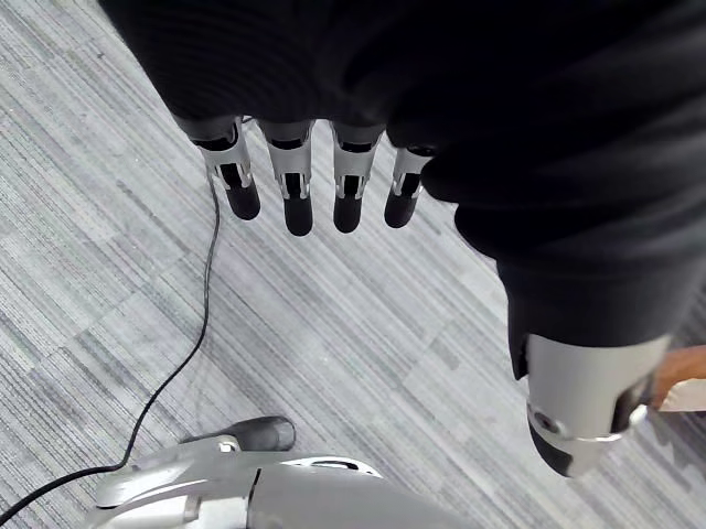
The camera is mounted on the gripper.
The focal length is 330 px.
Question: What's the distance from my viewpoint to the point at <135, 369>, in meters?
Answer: Its depth is about 0.519 meters.

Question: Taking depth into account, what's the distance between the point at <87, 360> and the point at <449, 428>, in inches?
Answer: Straight line: 24.1 inches.

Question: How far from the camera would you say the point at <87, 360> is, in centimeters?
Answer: The depth is 50.6 centimeters.

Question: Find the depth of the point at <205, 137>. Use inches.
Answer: 4.3 inches.

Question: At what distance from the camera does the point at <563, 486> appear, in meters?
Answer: It's about 0.652 meters away.

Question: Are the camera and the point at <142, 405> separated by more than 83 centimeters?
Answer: nope

